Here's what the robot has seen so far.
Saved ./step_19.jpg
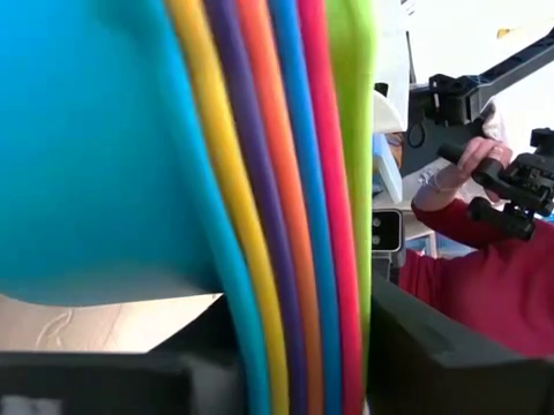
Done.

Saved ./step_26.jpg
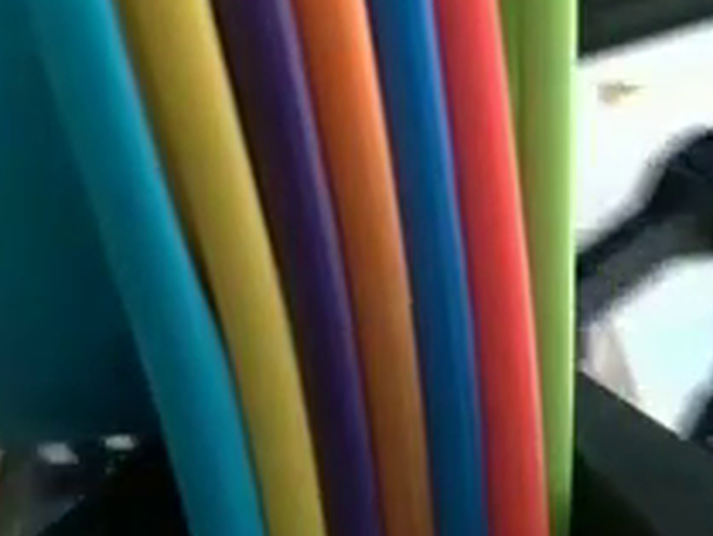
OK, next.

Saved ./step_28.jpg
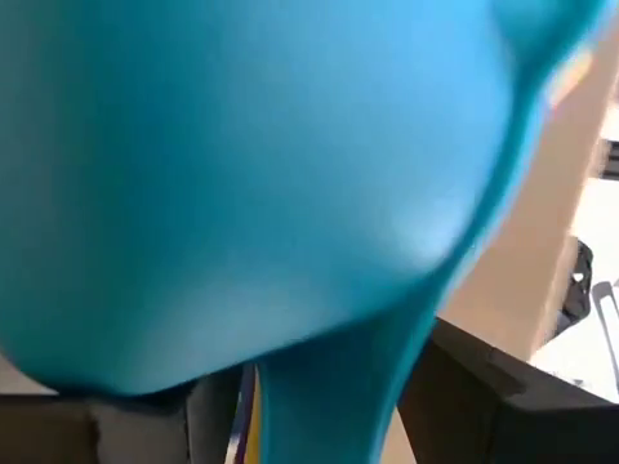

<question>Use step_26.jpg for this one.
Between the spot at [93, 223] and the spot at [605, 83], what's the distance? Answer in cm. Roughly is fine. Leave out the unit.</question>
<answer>296</answer>
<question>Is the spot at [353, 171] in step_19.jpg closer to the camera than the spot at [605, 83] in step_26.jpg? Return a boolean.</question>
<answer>true</answer>
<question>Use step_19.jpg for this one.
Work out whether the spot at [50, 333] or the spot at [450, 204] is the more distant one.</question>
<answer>spot at [450, 204]</answer>
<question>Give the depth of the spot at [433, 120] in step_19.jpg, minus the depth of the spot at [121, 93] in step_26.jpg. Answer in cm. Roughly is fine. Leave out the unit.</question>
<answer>69</answer>
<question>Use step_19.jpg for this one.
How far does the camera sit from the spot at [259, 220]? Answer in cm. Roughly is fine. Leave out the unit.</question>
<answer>6</answer>
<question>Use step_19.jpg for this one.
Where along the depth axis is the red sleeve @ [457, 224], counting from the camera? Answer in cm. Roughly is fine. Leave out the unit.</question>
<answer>69</answer>
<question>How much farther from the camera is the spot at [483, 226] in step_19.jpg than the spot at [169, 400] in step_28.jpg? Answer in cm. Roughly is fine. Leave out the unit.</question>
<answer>60</answer>
